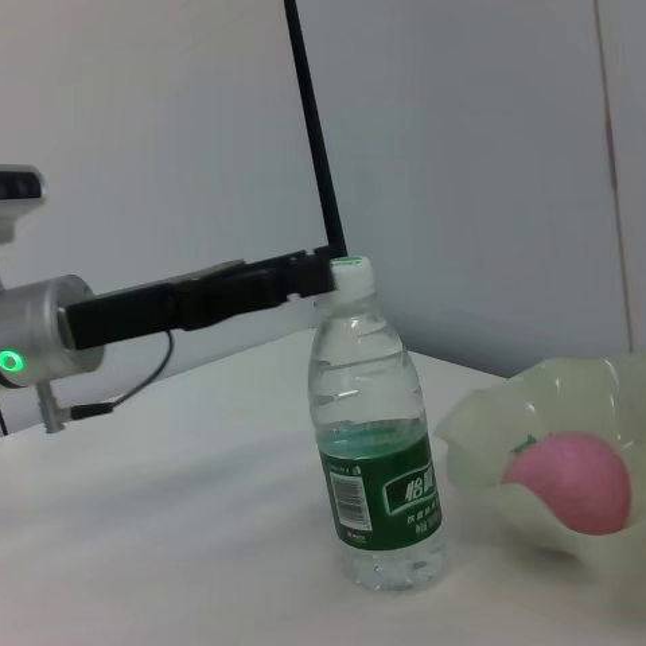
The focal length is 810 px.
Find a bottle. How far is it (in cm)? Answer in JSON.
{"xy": [376, 436], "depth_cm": 40.7}
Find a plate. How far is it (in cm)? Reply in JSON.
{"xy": [578, 405], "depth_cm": 53.0}
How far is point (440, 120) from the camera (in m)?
0.700
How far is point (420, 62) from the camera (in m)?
0.703
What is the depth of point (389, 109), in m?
0.767
